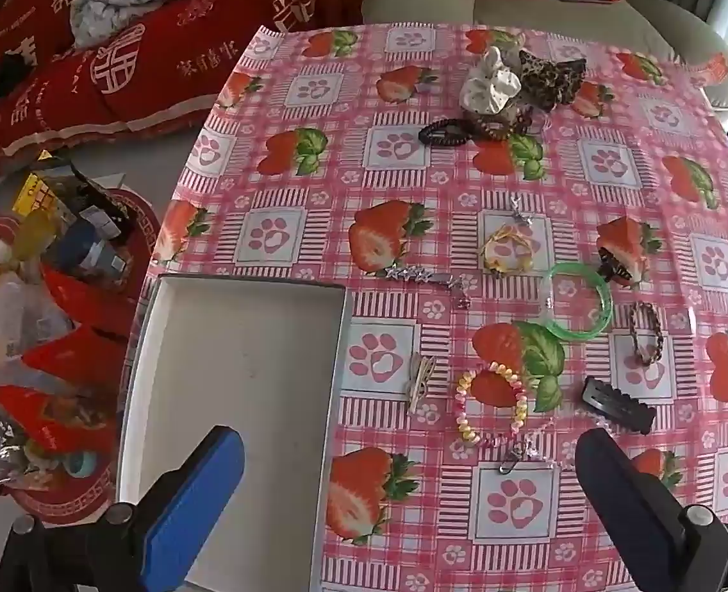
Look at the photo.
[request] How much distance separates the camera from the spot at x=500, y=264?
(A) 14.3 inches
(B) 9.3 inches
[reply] A
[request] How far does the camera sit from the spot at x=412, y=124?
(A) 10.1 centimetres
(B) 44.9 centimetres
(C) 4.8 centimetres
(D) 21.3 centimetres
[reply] B
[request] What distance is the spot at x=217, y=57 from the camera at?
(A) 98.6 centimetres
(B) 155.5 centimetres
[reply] A
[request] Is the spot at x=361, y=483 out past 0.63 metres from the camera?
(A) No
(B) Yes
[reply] A
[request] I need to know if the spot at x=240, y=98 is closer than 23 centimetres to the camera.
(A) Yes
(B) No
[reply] B
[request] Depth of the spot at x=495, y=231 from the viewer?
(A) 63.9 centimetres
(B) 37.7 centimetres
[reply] B
